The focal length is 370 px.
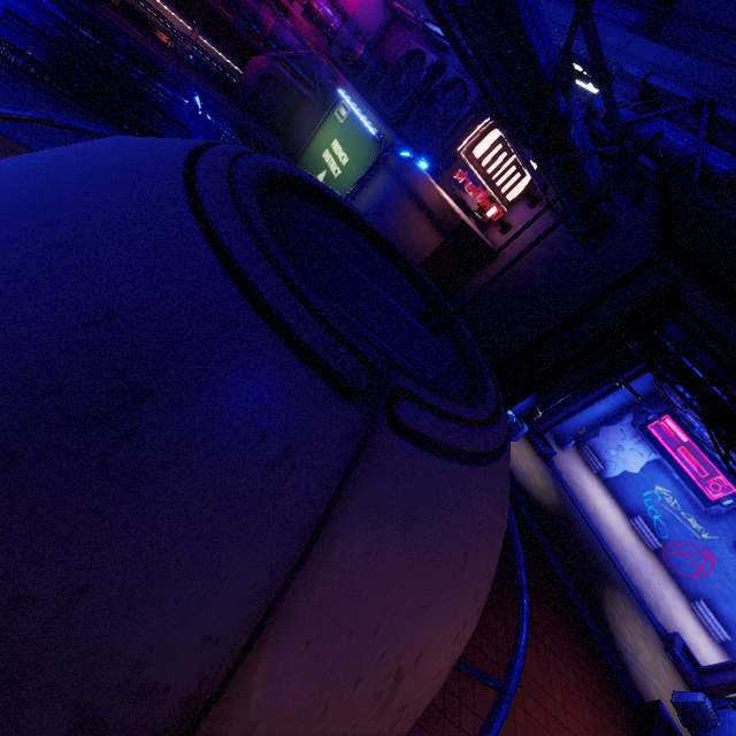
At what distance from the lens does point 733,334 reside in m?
12.1

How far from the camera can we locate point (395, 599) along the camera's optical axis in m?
2.32

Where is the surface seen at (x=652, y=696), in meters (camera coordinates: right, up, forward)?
(10.20, -11.77, 13.19)

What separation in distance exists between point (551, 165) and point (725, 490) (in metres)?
27.0

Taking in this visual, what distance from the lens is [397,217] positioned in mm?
17750

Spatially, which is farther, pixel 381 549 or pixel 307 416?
pixel 381 549

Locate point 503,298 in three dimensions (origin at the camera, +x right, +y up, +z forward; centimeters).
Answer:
(602, 310, 1641)

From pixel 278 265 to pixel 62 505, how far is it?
172cm

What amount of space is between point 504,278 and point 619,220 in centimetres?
456

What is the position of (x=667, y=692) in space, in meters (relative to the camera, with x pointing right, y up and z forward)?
(11.54, -12.51, 14.17)

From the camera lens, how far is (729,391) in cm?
1382

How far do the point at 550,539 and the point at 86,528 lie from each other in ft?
58.2

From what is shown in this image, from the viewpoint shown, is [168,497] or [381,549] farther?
[381,549]

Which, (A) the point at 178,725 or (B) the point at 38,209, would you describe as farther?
(B) the point at 38,209

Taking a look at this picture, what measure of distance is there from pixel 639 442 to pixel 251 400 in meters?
35.2

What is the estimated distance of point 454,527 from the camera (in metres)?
2.69

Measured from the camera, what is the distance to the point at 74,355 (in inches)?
72.2

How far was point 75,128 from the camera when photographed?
4.23 metres

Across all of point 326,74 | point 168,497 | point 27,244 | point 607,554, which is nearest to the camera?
point 168,497

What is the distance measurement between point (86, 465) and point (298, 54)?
28.2 metres

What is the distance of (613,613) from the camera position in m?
15.3

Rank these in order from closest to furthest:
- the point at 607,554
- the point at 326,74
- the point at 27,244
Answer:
the point at 27,244, the point at 607,554, the point at 326,74

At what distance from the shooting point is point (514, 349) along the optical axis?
1556 centimetres
